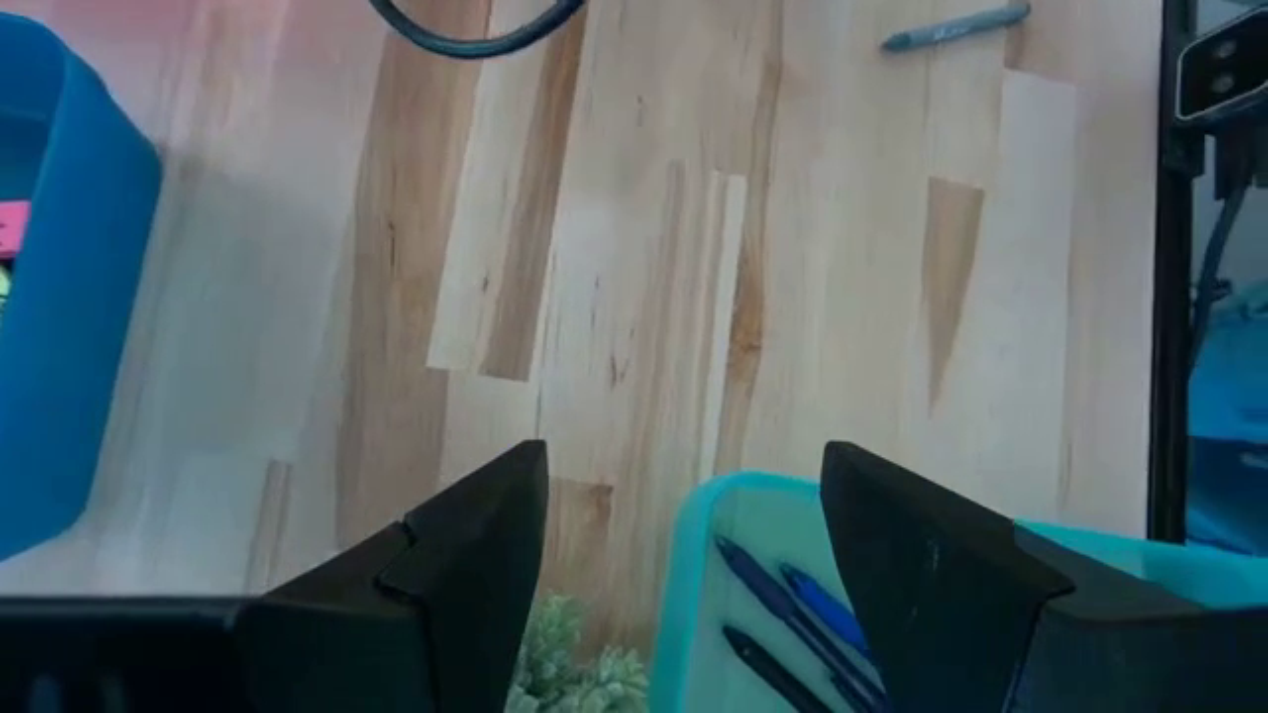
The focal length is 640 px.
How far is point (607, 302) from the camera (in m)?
0.293
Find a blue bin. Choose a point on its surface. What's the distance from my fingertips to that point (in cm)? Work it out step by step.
Where the fingertips would meet: pixel (697, 474), depth ≈ 11.0 cm
Blue bin: pixel (82, 169), depth ≈ 21.6 cm
Forward = object depth - fingertip depth = 21.6 - 11.0 = 10.6 cm
Right of the fingertips ≈ -20.0 cm
Down from the fingertips ≈ -8.5 cm
Straight-line distance = sqrt(forward^2 + right^2 + down^2) = sqrt(10.6^2 + (-20.0)^2 + (-8.5)^2) = 24.2 cm
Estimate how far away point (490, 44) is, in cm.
29.7
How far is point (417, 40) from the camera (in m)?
0.292
